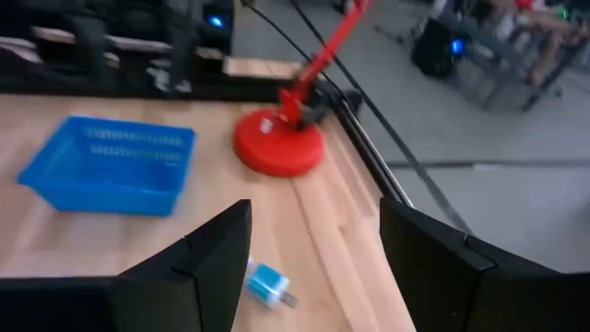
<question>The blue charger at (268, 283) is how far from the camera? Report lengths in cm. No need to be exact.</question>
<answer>29 cm.</answer>
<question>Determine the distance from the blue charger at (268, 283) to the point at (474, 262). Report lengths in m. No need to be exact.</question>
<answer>0.26 m.</answer>
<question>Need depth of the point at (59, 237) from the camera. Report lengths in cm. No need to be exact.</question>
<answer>31 cm.</answer>
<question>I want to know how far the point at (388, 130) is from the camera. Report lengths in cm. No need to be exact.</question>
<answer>218 cm.</answer>
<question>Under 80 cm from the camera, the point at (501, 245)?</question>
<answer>Nope.</answer>
